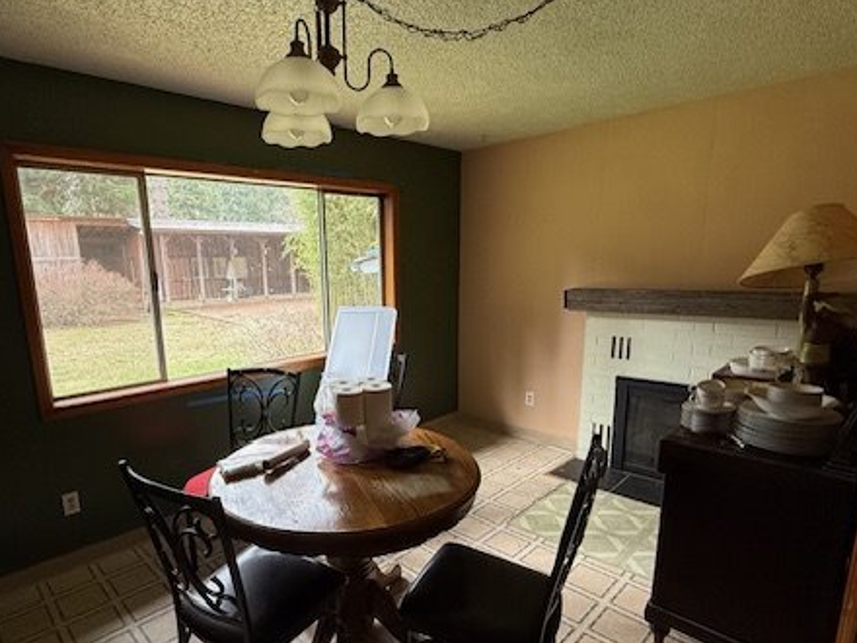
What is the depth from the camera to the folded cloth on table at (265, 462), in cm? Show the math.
Edge pixels: (219, 474), (309, 439)
Physical size parallel to the image plane ≈ 35.1 cm
Apparent size = √((309 − 219)² + (474 − 439)²) = 97 px
Focal length ≈ 490 px
Depth = focal length × physical size / apparent size = 490 × 35.1 / 97 = 177.3 cm
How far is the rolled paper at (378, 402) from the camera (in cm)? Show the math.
Edge pixels: (376, 382), (377, 428)
Physical size parallel to the image plane ≈ 16.6 cm
Apparent size = √((377 − 376)² + (428 − 382)²) = 46 px
Depth = focal length × physical size / apparent size = 490 × 16.6 / 46 = 176.8 cm
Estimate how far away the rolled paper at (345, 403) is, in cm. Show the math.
Edge pixels: (346, 382), (350, 429)
Physical size parallel to the image plane ≈ 16.8 cm
Apparent size = √((350 − 346)² + (429 − 382)²) = 47 px
Depth = focal length × physical size / apparent size = 490 × 16.8 / 47 = 175.1 cm
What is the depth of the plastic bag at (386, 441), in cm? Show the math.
Edge pixels: (315, 424), (419, 421)
Physical size parallel to the image plane ≈ 37.8 cm
Apparent size = √((419 − 315)² + (424 − 421)²) = 104 px
Depth = focal length × physical size / apparent size = 490 × 37.8 / 104 = 178.1 cm
